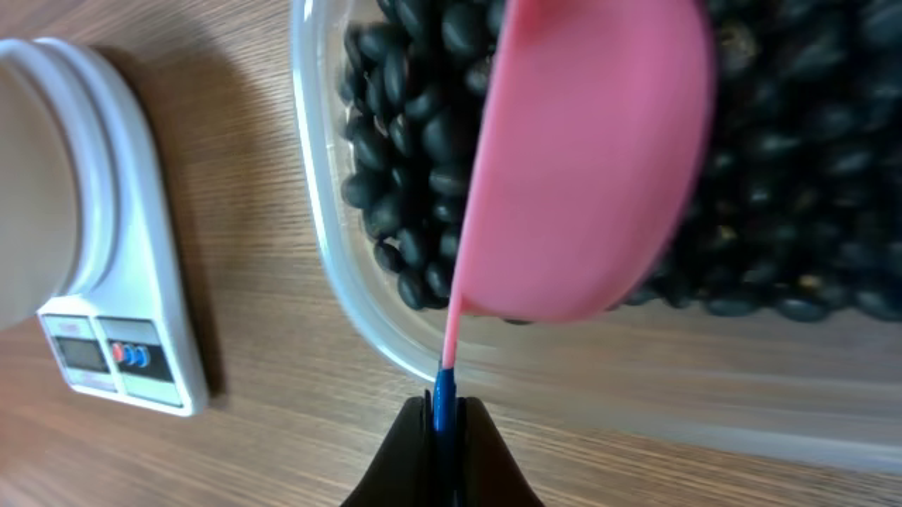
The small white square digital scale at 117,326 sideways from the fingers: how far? Left 195 mm
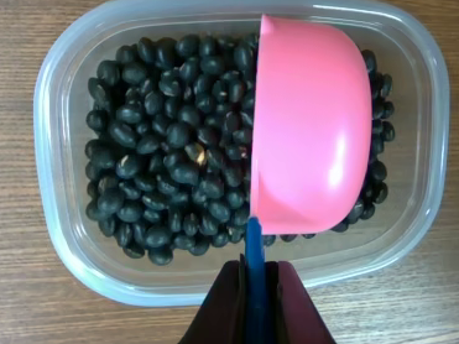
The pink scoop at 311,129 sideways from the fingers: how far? Right 15 mm
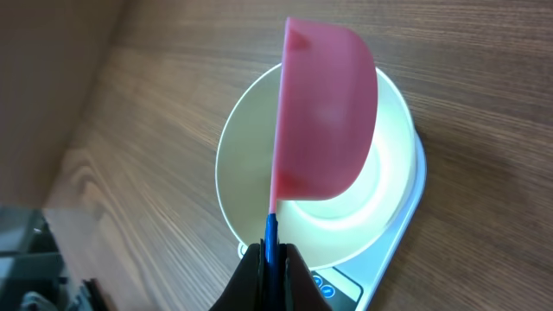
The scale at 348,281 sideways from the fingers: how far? Right 66 mm
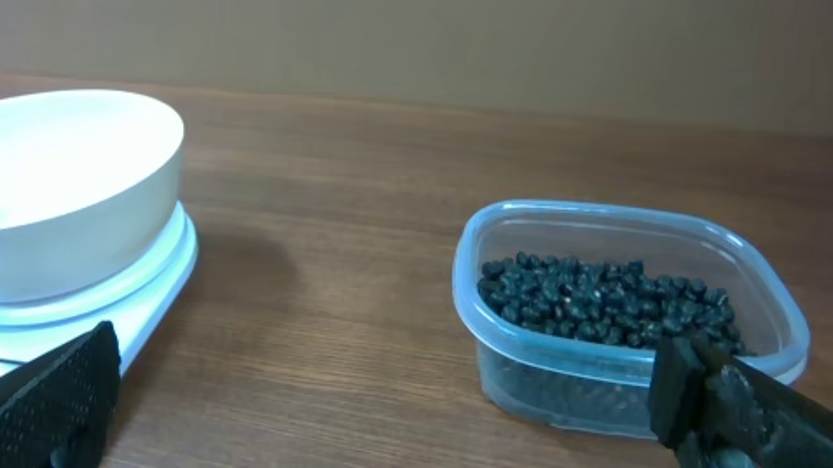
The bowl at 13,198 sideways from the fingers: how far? Left 256 mm
